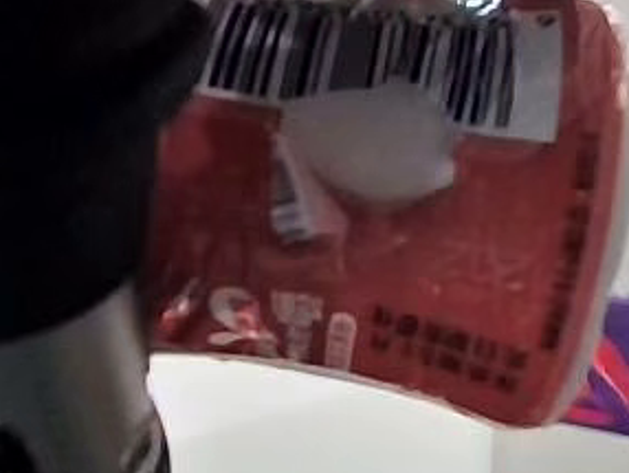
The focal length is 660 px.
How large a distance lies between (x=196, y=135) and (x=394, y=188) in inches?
1.13

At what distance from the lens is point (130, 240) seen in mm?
69

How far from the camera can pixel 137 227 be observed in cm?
6.9

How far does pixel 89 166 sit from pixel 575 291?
0.066m

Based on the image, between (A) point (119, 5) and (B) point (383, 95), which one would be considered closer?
(A) point (119, 5)

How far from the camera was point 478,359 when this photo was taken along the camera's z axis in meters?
0.095

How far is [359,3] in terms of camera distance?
0.320ft

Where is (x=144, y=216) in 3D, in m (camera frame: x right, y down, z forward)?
(-0.018, -0.002, 0.070)

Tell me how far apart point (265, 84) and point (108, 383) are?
0.147 feet

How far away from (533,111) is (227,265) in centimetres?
4.6

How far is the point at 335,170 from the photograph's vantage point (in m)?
0.090

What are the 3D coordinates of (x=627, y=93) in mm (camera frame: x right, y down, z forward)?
(41, -19, 88)

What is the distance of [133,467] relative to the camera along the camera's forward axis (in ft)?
0.283

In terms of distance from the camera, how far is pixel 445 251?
92mm

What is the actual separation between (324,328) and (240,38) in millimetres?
43

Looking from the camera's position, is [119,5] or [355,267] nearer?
[119,5]

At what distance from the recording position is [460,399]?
0.097 meters

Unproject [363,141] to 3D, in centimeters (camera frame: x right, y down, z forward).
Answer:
(0.7, -1.3, 9.0)

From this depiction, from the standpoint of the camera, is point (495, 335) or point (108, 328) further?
point (495, 335)

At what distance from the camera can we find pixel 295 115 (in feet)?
0.300

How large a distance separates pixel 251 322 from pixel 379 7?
5.0cm
